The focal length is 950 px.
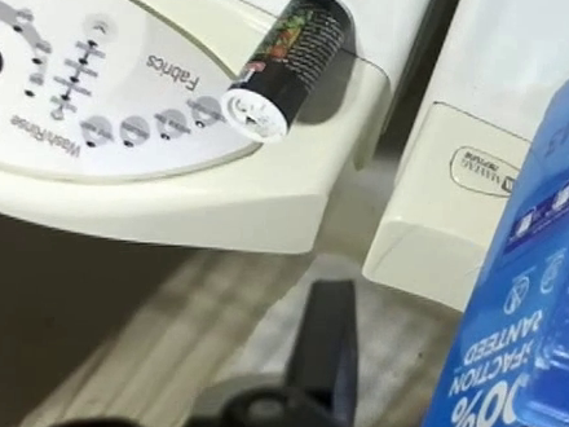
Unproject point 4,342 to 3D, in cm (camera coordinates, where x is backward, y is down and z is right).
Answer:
(-89.2, 11.4, -24.3)

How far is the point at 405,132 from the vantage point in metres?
0.692

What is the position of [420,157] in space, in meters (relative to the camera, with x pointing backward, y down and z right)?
(-0.590, -0.035, 0.086)

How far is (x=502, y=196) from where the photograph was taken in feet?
1.898

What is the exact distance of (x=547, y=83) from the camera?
54.1cm

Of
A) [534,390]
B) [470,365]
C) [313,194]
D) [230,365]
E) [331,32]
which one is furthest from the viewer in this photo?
[230,365]

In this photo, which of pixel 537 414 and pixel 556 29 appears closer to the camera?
pixel 537 414

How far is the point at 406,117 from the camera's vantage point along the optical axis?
2.208 ft

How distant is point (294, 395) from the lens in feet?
0.397

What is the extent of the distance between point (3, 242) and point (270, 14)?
1.432 feet

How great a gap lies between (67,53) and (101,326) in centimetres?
34.7

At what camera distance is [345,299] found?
149 millimetres

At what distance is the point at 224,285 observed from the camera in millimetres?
920

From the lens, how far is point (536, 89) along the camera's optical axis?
0.550 meters

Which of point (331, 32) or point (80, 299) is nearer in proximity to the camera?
point (331, 32)

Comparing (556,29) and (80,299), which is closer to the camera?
(556,29)

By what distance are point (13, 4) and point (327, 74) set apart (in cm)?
20.0

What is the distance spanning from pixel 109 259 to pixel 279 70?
44.3 centimetres

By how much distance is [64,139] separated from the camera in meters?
0.618

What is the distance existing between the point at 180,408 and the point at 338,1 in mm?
436

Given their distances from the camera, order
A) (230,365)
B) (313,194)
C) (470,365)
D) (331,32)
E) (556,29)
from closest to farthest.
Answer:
(470,365) < (556,29) < (331,32) < (313,194) < (230,365)

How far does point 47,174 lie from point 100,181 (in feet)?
0.109

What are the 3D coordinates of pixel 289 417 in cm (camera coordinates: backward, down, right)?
(-11.6, 2.5, 0.1)
